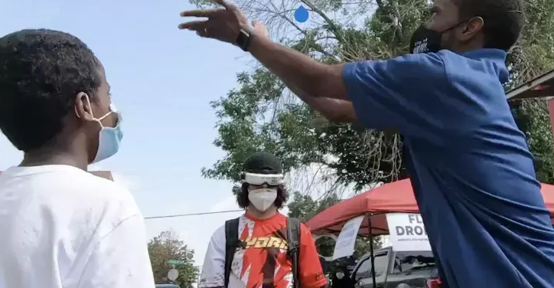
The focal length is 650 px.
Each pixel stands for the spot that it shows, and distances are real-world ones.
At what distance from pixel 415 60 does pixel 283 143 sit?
13.9 metres

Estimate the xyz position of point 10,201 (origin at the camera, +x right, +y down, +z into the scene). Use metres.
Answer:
(-0.57, 0.12, 1.43)

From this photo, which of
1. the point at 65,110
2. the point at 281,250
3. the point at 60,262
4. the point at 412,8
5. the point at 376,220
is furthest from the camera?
the point at 412,8

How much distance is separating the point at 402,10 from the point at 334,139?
11.7 ft

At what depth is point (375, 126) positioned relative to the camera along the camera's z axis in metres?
1.75

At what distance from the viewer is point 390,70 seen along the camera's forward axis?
1.70 m

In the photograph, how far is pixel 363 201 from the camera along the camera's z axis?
763 centimetres

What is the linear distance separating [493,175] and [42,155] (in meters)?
1.13

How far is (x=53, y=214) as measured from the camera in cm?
137

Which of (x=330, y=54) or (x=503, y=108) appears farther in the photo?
(x=330, y=54)

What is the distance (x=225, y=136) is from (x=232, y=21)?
1472 centimetres

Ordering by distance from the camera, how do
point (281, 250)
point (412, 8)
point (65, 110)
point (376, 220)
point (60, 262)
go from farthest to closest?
1. point (412, 8)
2. point (376, 220)
3. point (281, 250)
4. point (65, 110)
5. point (60, 262)

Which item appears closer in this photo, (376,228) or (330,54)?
(376,228)

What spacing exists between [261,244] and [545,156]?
41.4 feet

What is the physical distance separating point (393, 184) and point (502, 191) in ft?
21.0

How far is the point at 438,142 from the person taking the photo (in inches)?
65.8

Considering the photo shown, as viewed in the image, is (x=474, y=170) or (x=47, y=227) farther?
(x=474, y=170)

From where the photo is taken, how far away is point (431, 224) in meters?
1.73

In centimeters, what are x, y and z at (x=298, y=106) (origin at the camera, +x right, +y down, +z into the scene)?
(52, -88, 1529)

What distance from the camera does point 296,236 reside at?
3.51 metres

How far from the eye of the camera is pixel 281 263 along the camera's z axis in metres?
3.41

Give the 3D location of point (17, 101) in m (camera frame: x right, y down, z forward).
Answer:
(-0.60, -0.10, 1.53)

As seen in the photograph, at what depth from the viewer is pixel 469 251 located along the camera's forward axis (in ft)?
5.34
